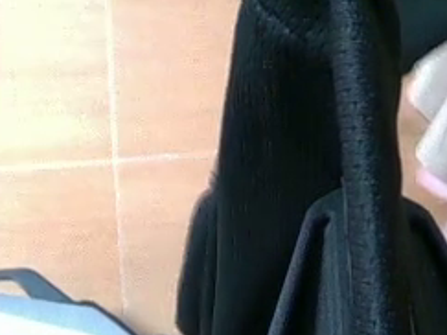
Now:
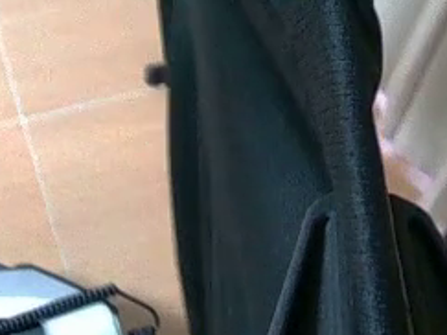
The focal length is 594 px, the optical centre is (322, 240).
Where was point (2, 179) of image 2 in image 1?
[86, 213]
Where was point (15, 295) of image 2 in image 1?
[74, 329]
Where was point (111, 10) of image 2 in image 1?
[215, 73]
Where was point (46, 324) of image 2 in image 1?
out of view
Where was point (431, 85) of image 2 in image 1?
out of view
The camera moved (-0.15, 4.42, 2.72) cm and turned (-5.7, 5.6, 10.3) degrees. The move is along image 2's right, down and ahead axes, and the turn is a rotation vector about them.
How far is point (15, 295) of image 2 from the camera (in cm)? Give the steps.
In image 1: (74, 329)
Lens distortion: small
With the camera's turn undone = (74, 329) rotated by (5.7, -5.6, -10.3) degrees = (23, 322)
Shift in y = 322 − 295 = 27 px
Pixels from centre = 322 − 240 = 82 px
Depth = (focal length × move down − pixels from centre × move ahead) ÷ shift = (594 × 4.42 − 82 × 2.72) ÷ 27 = (2625.48 − 223.04) ÷ 27 = 2402.44 ÷ 27 = 89.0 cm
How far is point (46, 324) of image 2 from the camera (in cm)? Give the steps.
In image 1: out of view, so can't triangulate
Estimated depth ≈ 87.6 cm
